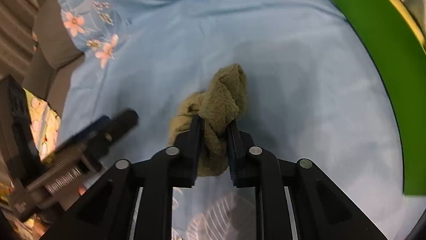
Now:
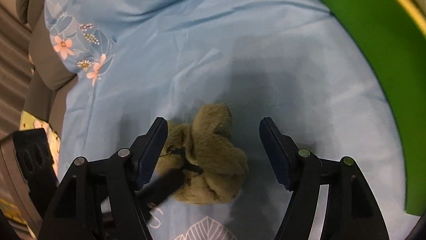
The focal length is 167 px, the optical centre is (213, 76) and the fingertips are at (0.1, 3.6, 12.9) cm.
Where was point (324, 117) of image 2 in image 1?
[332, 104]
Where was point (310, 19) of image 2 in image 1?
[328, 22]
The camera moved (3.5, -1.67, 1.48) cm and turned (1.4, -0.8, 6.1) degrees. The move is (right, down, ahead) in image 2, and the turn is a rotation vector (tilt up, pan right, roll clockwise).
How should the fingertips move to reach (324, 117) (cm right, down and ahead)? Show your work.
In image 1: (332, 104)
Lens distortion: too large to triangulate
Depth by eye ≈ 11.0 cm
Right of the camera ≈ 9.0 cm
Down from the camera ≈ 3.3 cm
From the fingertips = (right, down, depth) - fingertips = (9.0, 3.3, 11.0) - (0.1, 3.6, 12.9) = (8.9, -0.3, -1.9) cm
Between the fingers? no
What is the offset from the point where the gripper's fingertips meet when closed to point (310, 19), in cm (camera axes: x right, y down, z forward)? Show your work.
In image 1: (328, 22)
Lens distortion: too large to triangulate
Depth by eye ≈ 15.2 cm
Right of the camera ≈ 10.6 cm
Down from the camera ≈ -6.2 cm
From the fingertips = (right, down, depth) - fingertips = (10.6, -6.2, 15.2) - (0.1, 3.6, 12.9) = (10.5, -9.8, 2.3) cm
Between the fingers? no
